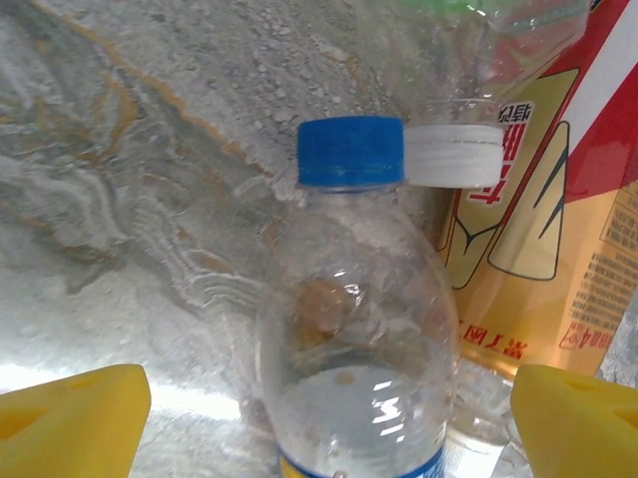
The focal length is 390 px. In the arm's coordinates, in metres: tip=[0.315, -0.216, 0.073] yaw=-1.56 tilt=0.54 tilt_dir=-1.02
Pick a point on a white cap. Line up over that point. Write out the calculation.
White cap: pixel (446, 154)
Spot straight below the gripper: (259, 312)
Gap right in the picture ≈ 0.048 m
Gap up in the picture ≈ 0.054 m
Picture right, in the arm's axes = (cos(yaw), sin(yaw)) = (cos(-1.56), sin(-1.56)) = (0.011, -1.000)
Picture up, in the arm's axes = (-sin(yaw), cos(yaw)) = (1.000, 0.011)
Move = gap right * picture right + gap up * picture up = 0.048 * (0.011, -1.000) + 0.054 * (1.000, 0.011) = (0.055, -0.047) m
Goal = tip + move = (0.315, -0.216) + (0.055, -0.047) = (0.370, -0.263) m
Length of the move = sqrt(0.055^2 + (-0.047)^2) = 0.072 m
Lined up before moving (within 0.02 m)? 0.072 >= 0.02, so no
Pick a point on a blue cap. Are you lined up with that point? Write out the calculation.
Blue cap: pixel (344, 151)
Spot straight below the gripper: (259, 312)
Gap right in the picture ≈ 0.010 m
Gap up in the picture ≈ 0.055 m
Picture right, in the arm's axes = (cos(yaw), sin(yaw)) = (cos(-1.56), sin(-1.56)) = (0.011, -1.000)
Picture up, in the arm's axes = (-sin(yaw), cos(yaw)) = (1.000, 0.011)
Move = gap right * picture right + gap up * picture up = 0.010 * (0.011, -1.000) + 0.055 * (1.000, 0.011) = (0.055, -0.009) m
Goal = tip + move = (0.315, -0.216) + (0.055, -0.009) = (0.370, -0.225) m
Length of the move = sqrt(0.055^2 + (-0.009)^2) = 0.056 m
Lined up (within 0.02 m)? 0.056 >= 0.02, so no
